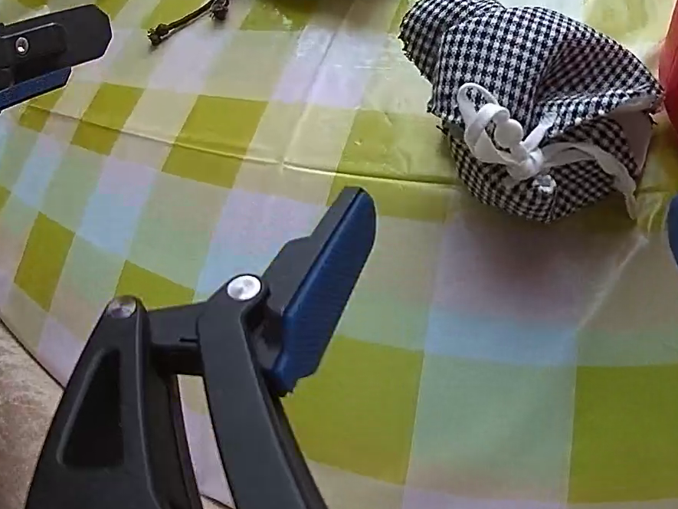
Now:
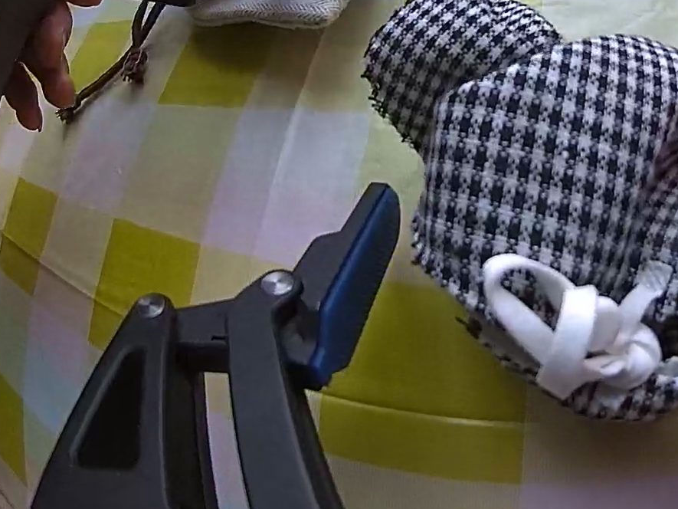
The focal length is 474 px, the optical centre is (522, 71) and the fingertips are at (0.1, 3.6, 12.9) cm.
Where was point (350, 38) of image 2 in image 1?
out of view
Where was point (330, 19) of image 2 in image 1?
out of view
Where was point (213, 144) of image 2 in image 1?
[279, 51]
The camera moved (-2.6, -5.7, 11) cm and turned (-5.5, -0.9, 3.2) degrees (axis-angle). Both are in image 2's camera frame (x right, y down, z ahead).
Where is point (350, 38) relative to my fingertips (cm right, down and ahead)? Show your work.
In image 1: out of view, so can't triangulate
Depth by eye ≈ 17.6 cm
Right of the camera ≈ -6.7 cm
Down from the camera ≈ -1.3 cm
From the fingertips = (right, down, depth) − fingertips = (-6.7, -1.3, 17.6) − (0.1, 3.6, 12.9) = (-6.8, -4.9, 4.7) cm
Between the fingers? no
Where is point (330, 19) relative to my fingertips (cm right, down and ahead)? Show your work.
In image 1: out of view, so can't triangulate
Depth by eye ≈ 15.3 cm
Right of the camera ≈ -6.6 cm
Down from the camera ≈ -1.8 cm
From the fingertips = (right, down, depth) − fingertips = (-6.6, -1.8, 15.3) − (0.1, 3.6, 12.9) = (-6.7, -5.4, 2.4) cm
Between the fingers? no
